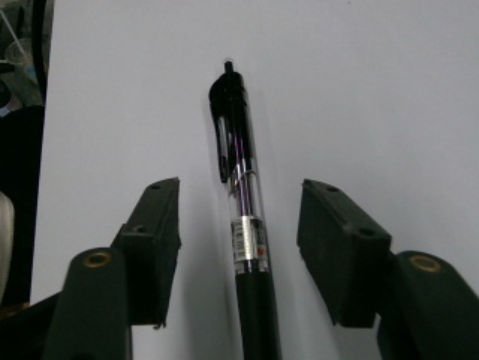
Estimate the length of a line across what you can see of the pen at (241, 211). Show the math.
Physical span ~ 1.1 cm
Edge pixels: (230, 213), (260, 209)
Apparent span = sqrt((260 - 230)**2 + (213 - 209)**2) = 30 px
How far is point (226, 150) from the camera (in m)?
0.131
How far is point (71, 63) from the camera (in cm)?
17.0
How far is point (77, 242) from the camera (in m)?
0.131
